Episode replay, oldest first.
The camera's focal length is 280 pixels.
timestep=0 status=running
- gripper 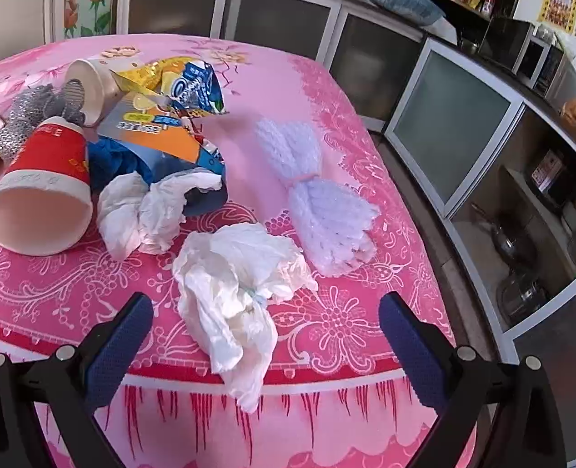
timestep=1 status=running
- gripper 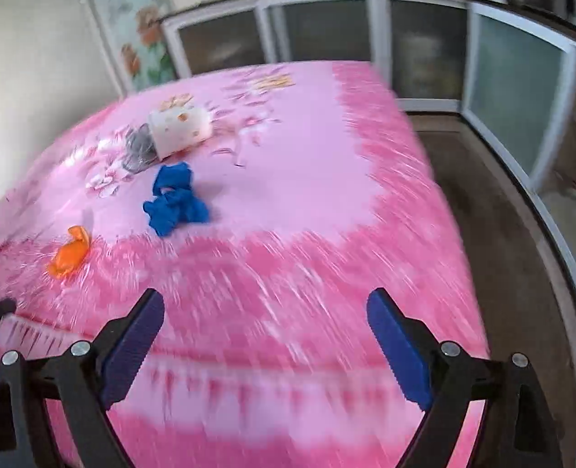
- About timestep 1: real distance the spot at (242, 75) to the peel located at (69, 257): 53 cm
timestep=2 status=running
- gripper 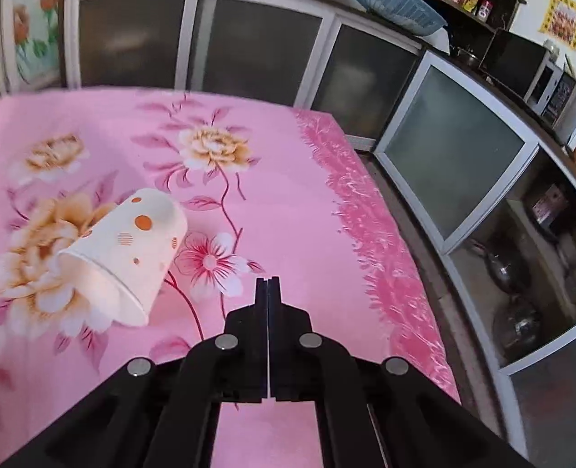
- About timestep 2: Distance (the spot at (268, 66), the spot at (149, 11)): 47 cm
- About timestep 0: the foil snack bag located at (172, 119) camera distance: 14 cm
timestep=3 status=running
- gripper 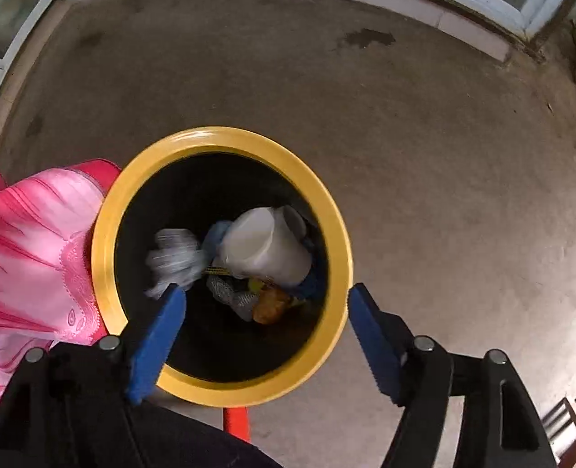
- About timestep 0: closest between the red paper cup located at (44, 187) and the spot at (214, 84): the red paper cup located at (44, 187)
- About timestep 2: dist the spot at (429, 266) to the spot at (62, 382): 119 cm
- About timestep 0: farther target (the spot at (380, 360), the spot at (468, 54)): the spot at (468, 54)
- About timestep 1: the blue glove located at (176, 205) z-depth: 27 cm
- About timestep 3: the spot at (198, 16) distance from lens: 56 cm
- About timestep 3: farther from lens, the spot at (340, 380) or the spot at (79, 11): the spot at (79, 11)
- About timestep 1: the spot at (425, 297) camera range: 20 cm
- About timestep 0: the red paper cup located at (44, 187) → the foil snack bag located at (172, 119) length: 8 cm
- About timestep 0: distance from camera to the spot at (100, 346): 7 cm
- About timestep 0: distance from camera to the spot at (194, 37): 48 cm
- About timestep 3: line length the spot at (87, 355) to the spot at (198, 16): 82 cm
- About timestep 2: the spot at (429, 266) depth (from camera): 105 cm
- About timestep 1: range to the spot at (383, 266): 23 cm
